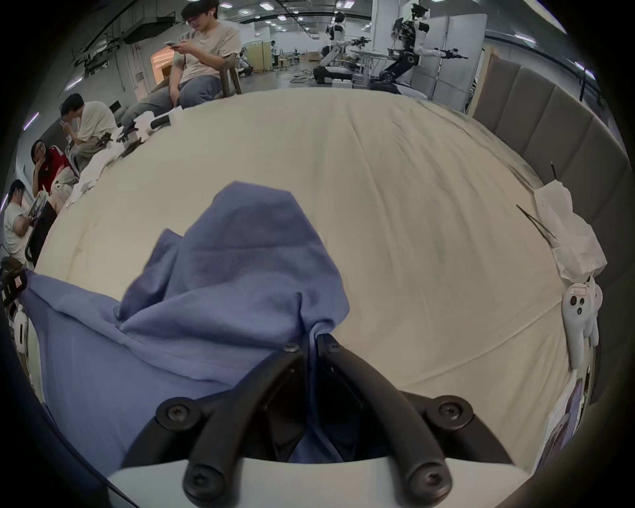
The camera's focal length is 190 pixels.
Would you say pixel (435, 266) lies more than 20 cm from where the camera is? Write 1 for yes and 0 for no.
0
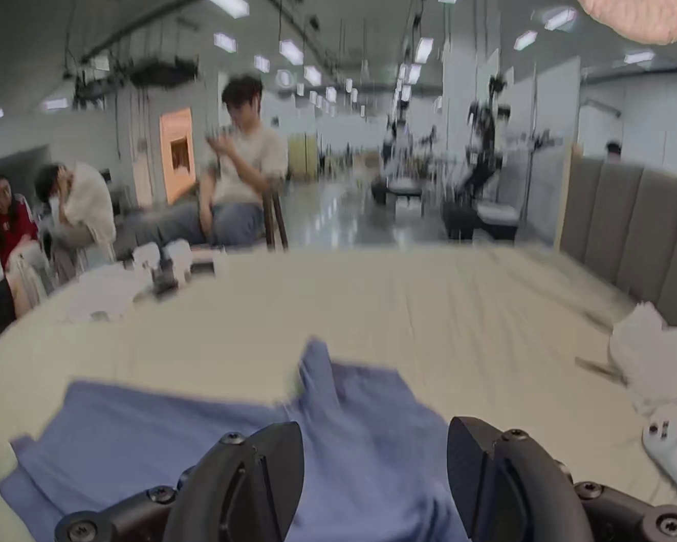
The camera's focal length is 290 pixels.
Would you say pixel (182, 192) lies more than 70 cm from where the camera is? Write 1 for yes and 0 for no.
1
